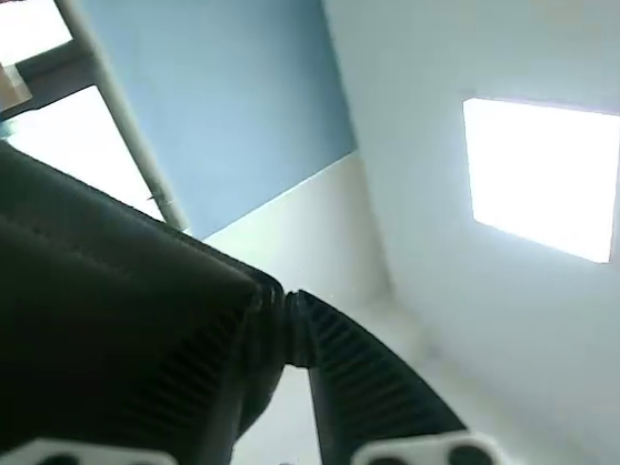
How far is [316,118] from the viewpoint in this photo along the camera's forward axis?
3.21 m

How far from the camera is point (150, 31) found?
2672 mm

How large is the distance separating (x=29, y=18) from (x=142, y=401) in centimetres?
305.6

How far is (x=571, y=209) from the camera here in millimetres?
2069

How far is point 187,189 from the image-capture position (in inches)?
119.77

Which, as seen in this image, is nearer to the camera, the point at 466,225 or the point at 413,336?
the point at 466,225

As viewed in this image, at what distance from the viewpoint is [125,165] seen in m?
2.97

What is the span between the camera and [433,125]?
2.60 m

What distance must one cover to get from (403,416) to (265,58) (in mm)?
3059

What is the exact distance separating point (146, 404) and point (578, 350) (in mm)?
2765

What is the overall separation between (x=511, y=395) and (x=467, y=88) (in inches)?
75.66

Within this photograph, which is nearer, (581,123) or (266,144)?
(581,123)

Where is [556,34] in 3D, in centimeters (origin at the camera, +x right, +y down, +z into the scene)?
(89.1, -71.6, 182.9)

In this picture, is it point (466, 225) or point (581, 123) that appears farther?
point (466, 225)

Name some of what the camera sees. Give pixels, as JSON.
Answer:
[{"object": "dark shirt", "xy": [67, 315]}]

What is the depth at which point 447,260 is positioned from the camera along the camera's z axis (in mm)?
3023

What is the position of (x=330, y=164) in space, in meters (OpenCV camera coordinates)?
(0.138, -0.454, 3.355)

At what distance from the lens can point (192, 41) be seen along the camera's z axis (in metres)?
2.77
